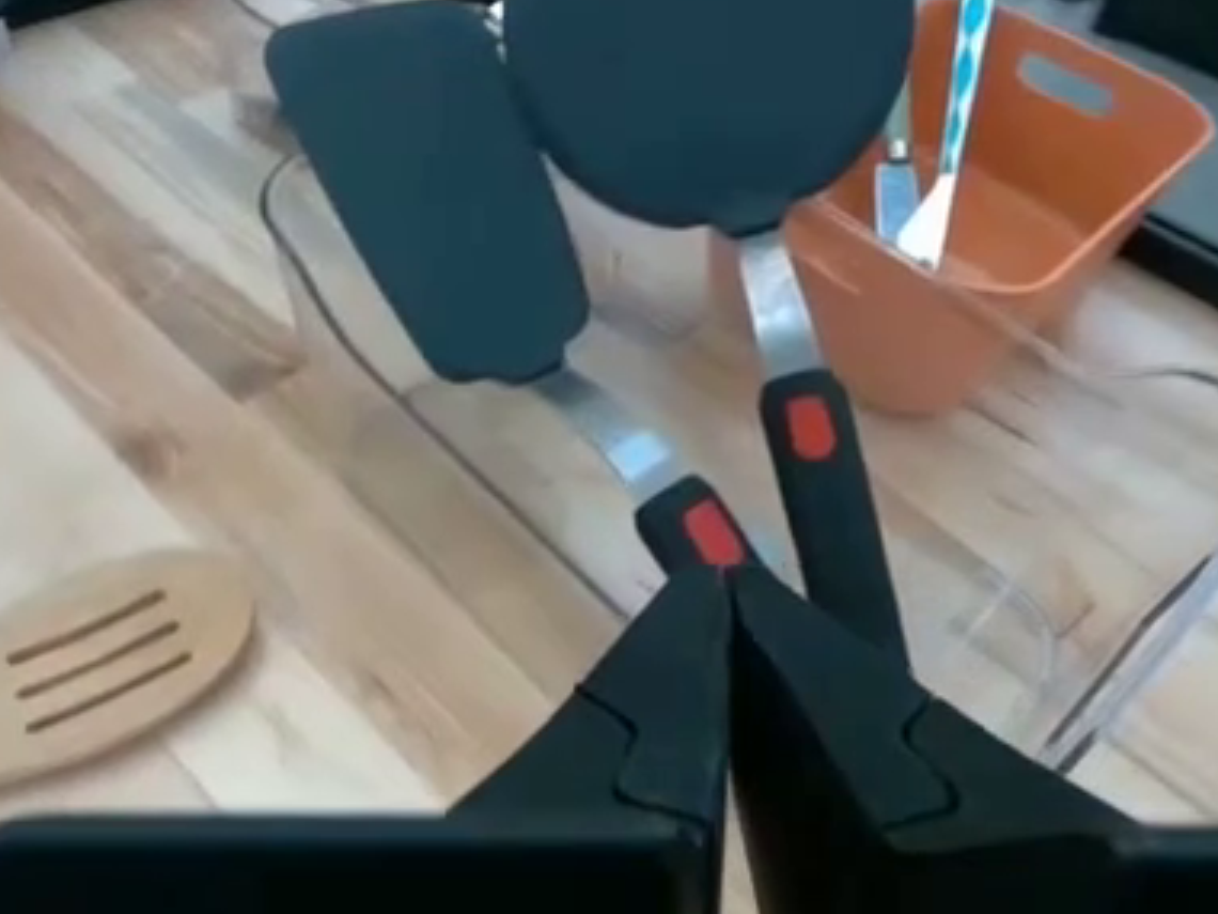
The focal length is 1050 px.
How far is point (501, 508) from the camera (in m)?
0.358
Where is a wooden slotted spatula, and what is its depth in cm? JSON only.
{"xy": [107, 649], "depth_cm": 30.2}
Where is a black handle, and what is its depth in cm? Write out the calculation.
Pixel: (806, 408)
Opposite edges: (792, 532), (876, 511)
Span in the image = sqrt((876 - 792)^2 + (532 - 511)^2) = 87 px
Physical span ≈ 2.6 cm
Distance = focal length * physical span / span in the image = 1050 * 2.6 / 87 = 31.4 cm
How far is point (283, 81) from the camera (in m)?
0.300
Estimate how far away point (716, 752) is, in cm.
6.6
